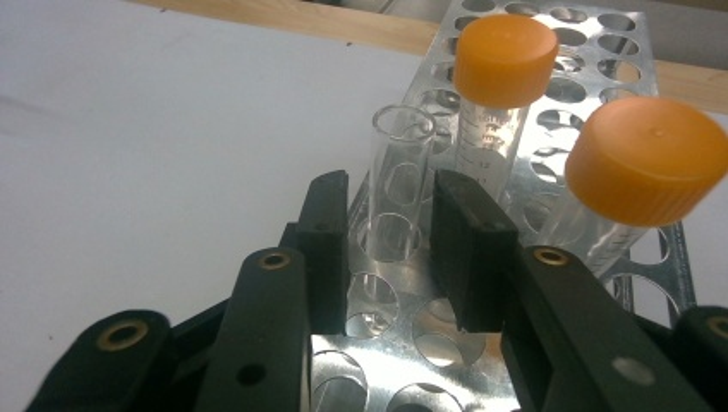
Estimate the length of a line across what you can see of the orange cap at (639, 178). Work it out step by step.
True span ≈ 2.3 cm
Edges: (618, 222), (678, 103)
Apparent span = √((678 − 618)² + (222 − 103)²) = 133 px
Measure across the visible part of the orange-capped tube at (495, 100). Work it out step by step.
True span ≈ 1.8 cm
Edges: (453, 83), (526, 114)
Apparent span = √((526 − 453)² + (114 − 83)²) = 79 px
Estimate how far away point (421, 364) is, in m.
0.082
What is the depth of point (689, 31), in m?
1.607
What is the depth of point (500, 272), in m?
0.077
